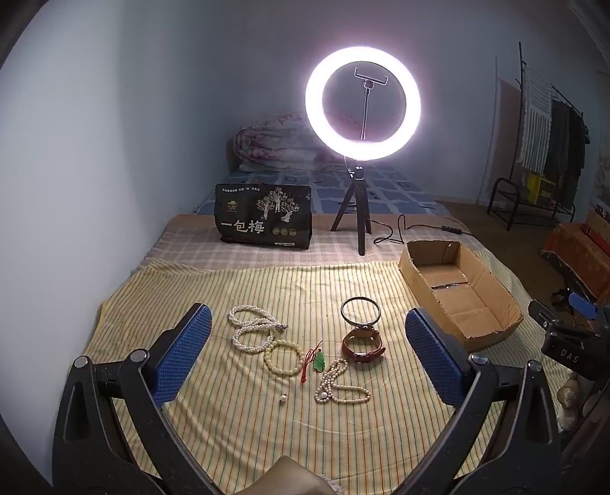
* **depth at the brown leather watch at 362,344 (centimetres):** 32.8
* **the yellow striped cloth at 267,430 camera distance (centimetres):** 21.1
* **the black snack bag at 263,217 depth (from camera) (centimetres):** 54.0
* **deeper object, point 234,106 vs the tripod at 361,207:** point 234,106
